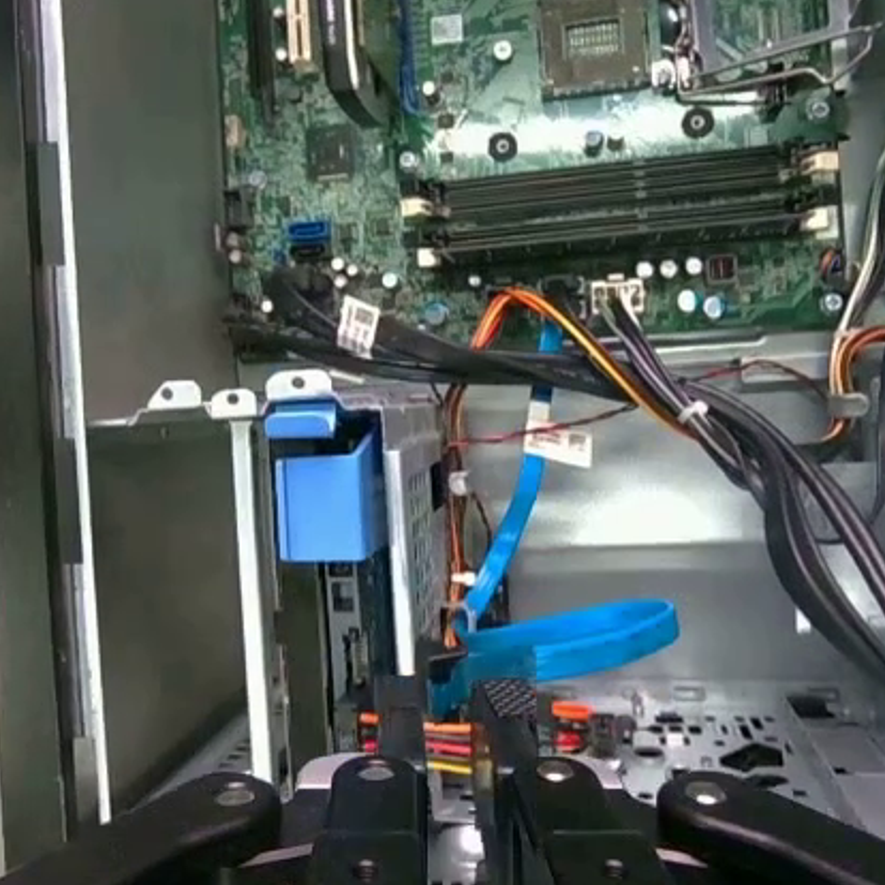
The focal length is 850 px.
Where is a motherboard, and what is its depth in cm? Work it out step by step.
Position in the image: (501, 75)
Opposite edges: (223, 103), (841, 103)
Size in pixels = 841 - 223 = 618 px
Real size ~ 24.8 cm
Distance = focal length * real size / size in pixels = 850 * 24.8 / 618 = 34.1 cm
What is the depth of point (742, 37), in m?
0.322
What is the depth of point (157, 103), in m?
0.308
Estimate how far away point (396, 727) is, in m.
0.142
